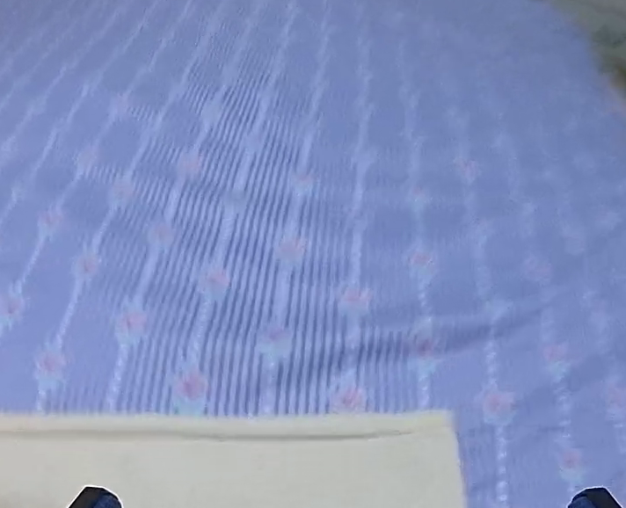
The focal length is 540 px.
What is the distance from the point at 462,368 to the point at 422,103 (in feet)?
1.153

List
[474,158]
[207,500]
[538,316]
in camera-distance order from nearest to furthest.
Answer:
[207,500] → [538,316] → [474,158]

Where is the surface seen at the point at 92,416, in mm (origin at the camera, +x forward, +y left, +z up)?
(322, 144, -101)

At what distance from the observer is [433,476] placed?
0.309 meters

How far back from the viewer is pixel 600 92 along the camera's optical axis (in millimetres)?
721

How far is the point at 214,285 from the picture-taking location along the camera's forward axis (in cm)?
40.7

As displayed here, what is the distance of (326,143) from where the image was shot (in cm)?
53.8

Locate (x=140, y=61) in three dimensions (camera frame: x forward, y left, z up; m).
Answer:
(0.630, 0.214, 0.244)

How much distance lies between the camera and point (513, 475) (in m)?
0.320

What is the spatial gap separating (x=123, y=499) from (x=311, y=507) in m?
0.114

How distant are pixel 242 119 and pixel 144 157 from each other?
4.38 inches

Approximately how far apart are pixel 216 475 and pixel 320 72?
48.9cm

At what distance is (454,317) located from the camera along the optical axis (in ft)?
1.325

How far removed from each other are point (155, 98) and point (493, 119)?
15.19 inches

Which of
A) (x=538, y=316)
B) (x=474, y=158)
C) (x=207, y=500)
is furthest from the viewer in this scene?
(x=474, y=158)

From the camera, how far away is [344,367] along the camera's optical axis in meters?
0.365

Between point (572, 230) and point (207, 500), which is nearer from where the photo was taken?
point (207, 500)

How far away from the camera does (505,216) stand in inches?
19.36

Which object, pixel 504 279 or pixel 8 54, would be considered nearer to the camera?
pixel 504 279

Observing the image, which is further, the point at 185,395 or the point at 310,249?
the point at 310,249

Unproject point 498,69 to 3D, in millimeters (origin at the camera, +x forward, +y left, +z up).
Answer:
(705, -253, 265)

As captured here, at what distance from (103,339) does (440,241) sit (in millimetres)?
283

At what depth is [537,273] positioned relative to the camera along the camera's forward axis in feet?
1.462
